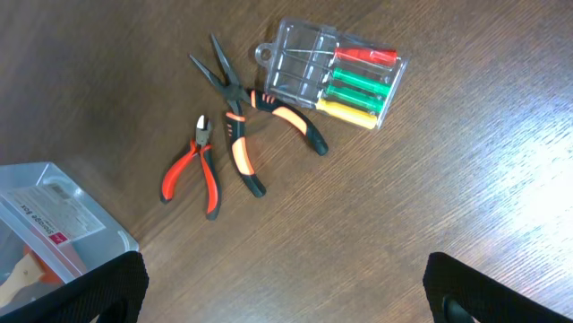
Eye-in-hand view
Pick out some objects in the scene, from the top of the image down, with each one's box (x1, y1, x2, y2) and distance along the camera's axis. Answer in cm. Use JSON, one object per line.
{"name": "clear plastic bin", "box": [255, 19, 407, 129], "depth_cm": 26.0}
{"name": "needle nose pliers", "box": [190, 35, 328, 197], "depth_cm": 28.6}
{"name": "red screwdriver", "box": [286, 48, 398, 67], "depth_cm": 24.8}
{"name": "green screwdriver", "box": [325, 85, 384, 113], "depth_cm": 25.6}
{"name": "yellow screwdriver", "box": [315, 99, 378, 129], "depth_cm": 25.8}
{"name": "red diagonal cutting pliers", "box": [161, 115, 221, 221], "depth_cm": 31.0}
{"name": "clear plastic bin", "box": [0, 162, 139, 317], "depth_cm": 28.6}

